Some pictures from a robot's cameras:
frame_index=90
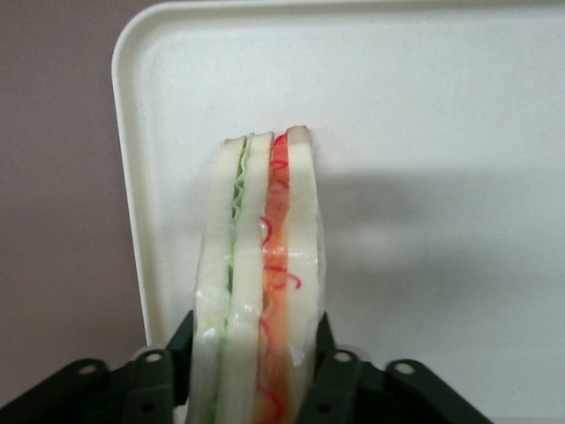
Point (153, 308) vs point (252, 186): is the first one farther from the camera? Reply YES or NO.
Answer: YES
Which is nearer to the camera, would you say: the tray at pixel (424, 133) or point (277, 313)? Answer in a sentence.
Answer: In the comparison between the tray at pixel (424, 133) and point (277, 313), the closer to the camera is point (277, 313).
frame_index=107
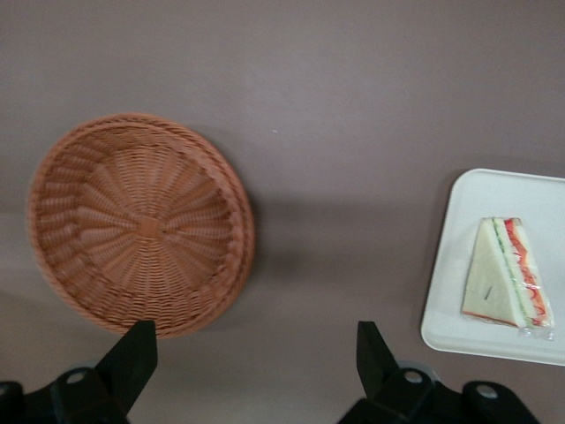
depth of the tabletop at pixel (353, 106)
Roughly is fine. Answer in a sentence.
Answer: In camera coordinates, the tabletop at pixel (353, 106) has a depth of 44 cm.
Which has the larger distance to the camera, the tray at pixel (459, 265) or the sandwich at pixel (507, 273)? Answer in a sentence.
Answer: Out of the tray at pixel (459, 265) and the sandwich at pixel (507, 273), the one further from the camera is the tray.
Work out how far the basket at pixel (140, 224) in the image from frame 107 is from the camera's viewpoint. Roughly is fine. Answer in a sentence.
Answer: The depth of the basket at pixel (140, 224) in the image from frame 107 is 47 cm.
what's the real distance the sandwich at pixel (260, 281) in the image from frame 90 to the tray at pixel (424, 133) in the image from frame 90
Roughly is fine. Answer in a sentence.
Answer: Measured point to point, the sandwich at pixel (260, 281) in the image from frame 90 and the tray at pixel (424, 133) in the image from frame 90 are 12 cm apart.
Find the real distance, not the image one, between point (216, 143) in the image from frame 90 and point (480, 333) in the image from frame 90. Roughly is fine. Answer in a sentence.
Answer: The distance separating point (216, 143) in the image from frame 90 and point (480, 333) in the image from frame 90 is roughly 20 cm.
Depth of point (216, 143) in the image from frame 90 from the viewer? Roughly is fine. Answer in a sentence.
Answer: The estimated depth of point (216, 143) in the image from frame 90 from the camera is 19 cm.
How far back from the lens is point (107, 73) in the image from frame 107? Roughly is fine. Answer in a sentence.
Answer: The photo places point (107, 73) in the image from frame 107 at a depth of 44 cm.
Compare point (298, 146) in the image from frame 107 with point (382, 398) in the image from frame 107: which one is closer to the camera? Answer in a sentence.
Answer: Measured from the camera, the closer of point (298, 146) in the image from frame 107 and point (382, 398) in the image from frame 107 is point (382, 398) in the image from frame 107.
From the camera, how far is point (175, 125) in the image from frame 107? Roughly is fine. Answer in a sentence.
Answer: Seen from the camera, point (175, 125) in the image from frame 107 lies at a depth of 40 cm.
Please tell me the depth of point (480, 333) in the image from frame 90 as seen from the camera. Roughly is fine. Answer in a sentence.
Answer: Point (480, 333) in the image from frame 90 has a depth from the camera of 21 cm.
